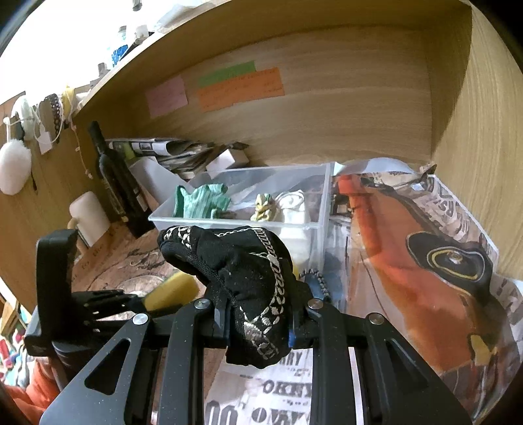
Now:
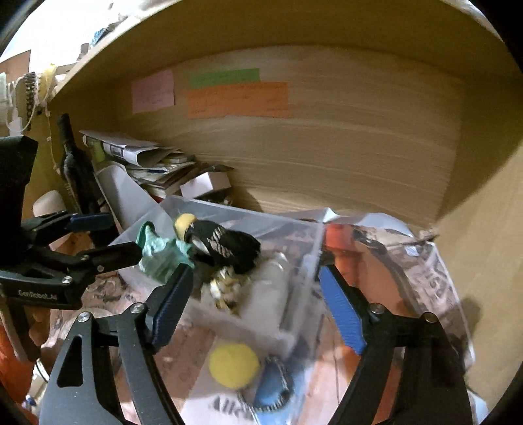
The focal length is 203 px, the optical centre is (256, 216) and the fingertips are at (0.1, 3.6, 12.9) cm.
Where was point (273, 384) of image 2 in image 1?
[315, 293]
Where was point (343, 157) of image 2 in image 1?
[335, 116]
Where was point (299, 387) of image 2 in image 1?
[340, 293]
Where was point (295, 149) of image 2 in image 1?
[295, 118]
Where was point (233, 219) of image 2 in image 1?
[257, 183]
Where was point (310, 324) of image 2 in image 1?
[337, 244]
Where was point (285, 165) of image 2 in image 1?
[290, 133]
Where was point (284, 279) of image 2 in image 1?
[307, 206]
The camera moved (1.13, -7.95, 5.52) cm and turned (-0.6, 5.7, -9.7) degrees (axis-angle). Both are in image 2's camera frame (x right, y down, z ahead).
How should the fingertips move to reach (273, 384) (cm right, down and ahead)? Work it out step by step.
In image 1: (315, 293)
Lens distortion: too large to triangulate
Estimated depth ≈ 15.4 cm
Right of the camera ≈ 1.7 cm
Down from the camera ≈ 17.2 cm
From the fingertips = (right, down, depth) − fingertips = (1.7, 17.2, 15.4) − (0.1, 3.6, 12.9) = (1.6, 13.6, 2.5) cm
Is that point where the fingertips would close? no
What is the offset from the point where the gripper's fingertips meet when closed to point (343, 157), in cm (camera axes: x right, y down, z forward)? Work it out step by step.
In image 1: (335, 116)
Lens distortion: too large to triangulate
Estimated depth ≈ 30.6 cm
Right of the camera ≈ 14.6 cm
Down from the camera ≈ -9.9 cm
From the fingertips = (right, down, depth) − fingertips = (14.6, -9.9, 30.6) − (0.1, 3.6, 12.9) = (14.5, -13.5, 17.7) cm
Is that point where the fingertips would close? no
